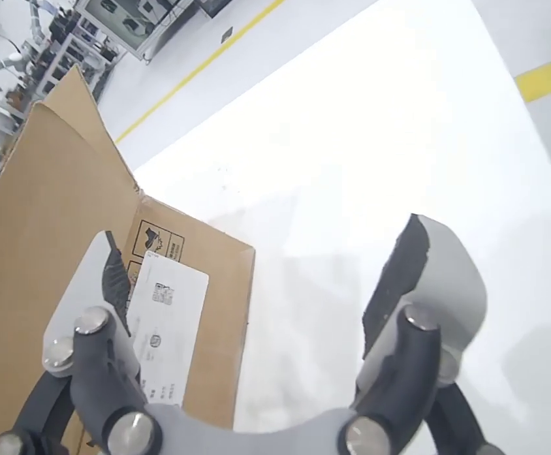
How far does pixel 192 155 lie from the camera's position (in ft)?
1.908

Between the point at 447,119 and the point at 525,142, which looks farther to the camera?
the point at 447,119

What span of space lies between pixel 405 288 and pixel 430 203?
0.686 feet

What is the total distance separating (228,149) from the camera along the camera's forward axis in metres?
0.508

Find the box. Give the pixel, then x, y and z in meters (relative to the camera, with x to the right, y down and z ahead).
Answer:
(198, 311), at (-0.075, 0.081, 0.295)

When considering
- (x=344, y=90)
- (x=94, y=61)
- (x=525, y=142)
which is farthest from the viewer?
(x=94, y=61)

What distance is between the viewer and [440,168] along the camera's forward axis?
274mm

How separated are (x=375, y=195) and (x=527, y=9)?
110.8 centimetres

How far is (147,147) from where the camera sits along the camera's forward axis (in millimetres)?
2482

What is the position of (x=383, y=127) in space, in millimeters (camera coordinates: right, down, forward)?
(111, -103, 327)

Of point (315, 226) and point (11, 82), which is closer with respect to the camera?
point (315, 226)

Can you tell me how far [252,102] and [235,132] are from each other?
0.194ft

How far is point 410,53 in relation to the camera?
13.36 inches

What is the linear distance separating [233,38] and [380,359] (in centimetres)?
252.7

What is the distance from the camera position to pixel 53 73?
413.7 cm

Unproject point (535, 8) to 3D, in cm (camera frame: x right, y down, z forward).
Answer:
(78.5, -65.8, 89.7)

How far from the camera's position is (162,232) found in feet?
0.934

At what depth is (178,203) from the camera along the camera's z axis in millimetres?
545
